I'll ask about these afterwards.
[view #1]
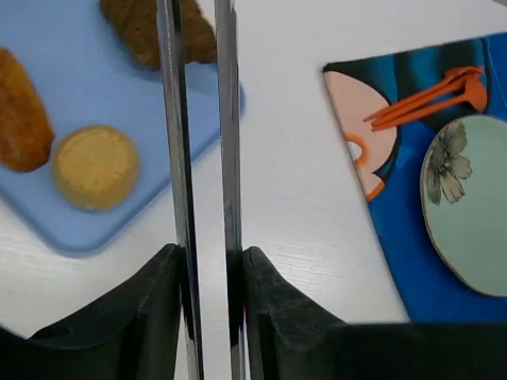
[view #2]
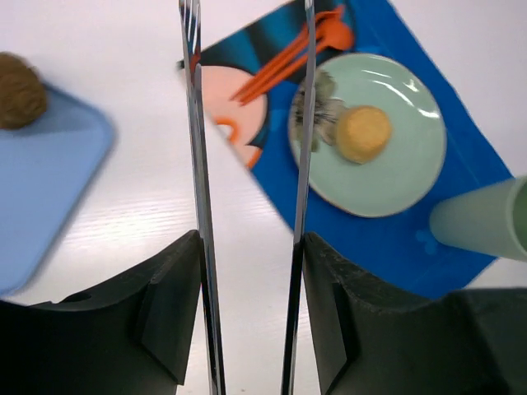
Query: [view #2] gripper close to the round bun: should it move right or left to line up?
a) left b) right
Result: b) right
